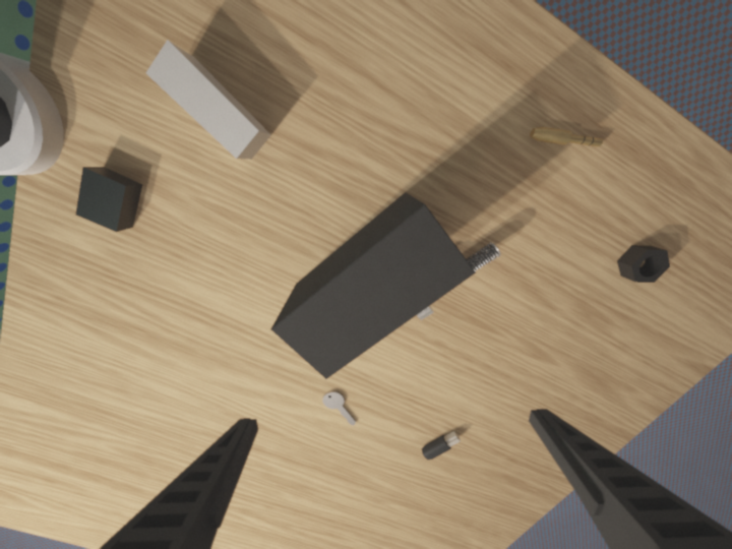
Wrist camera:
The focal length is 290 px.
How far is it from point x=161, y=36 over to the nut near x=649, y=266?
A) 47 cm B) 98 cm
A
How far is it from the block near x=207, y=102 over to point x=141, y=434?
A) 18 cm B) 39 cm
B
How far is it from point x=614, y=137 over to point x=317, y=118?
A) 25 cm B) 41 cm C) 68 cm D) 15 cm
A
